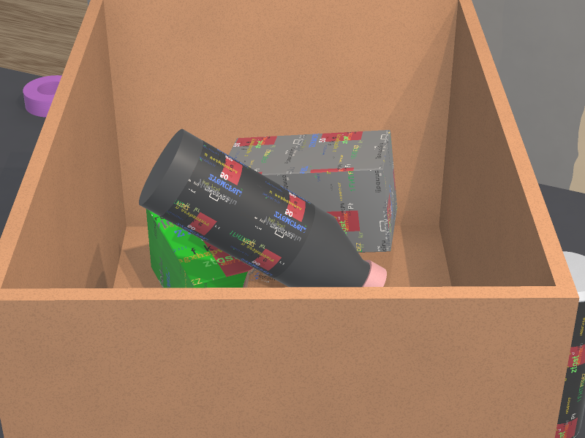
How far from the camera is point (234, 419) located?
1.965 feet

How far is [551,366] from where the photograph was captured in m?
0.580

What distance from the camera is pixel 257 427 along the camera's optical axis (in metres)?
0.602

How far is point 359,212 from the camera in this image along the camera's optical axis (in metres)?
0.803

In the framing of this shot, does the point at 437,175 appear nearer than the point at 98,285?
No

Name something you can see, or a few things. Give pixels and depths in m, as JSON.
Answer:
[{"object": "bottle", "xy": [253, 218], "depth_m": 0.729}]

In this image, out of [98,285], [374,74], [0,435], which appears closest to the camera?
[0,435]

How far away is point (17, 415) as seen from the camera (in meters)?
0.597

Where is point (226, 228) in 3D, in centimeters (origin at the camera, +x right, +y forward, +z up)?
(-4.3, 72.9, -0.6)

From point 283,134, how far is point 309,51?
8.0 cm

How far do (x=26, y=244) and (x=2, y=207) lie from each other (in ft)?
1.414

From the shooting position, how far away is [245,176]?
2.410 ft

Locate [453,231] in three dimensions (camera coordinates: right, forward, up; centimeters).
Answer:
(13.2, 91.5, -1.1)

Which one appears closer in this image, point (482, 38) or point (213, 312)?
point (213, 312)

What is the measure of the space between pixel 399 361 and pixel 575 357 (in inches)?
7.77

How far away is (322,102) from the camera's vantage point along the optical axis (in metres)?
0.931

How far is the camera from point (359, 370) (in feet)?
1.904

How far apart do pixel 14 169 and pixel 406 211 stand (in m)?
0.388
